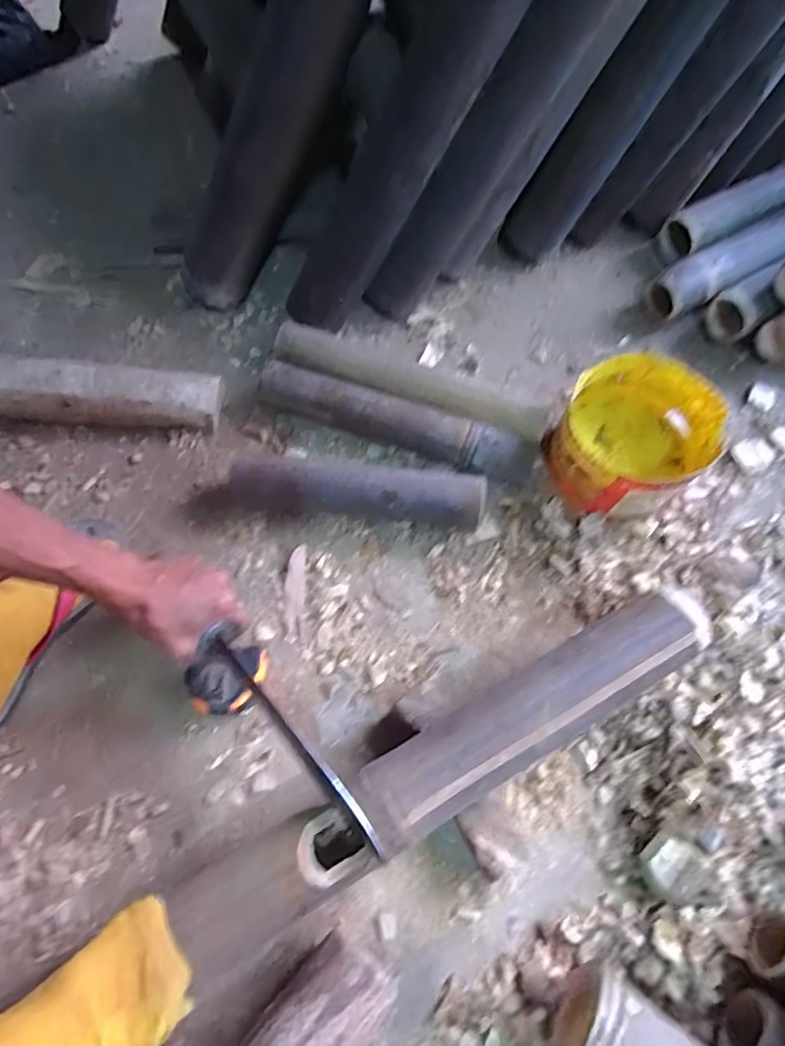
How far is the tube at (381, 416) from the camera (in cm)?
62.1
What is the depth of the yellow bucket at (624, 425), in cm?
58.2
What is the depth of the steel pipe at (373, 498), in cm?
59.3
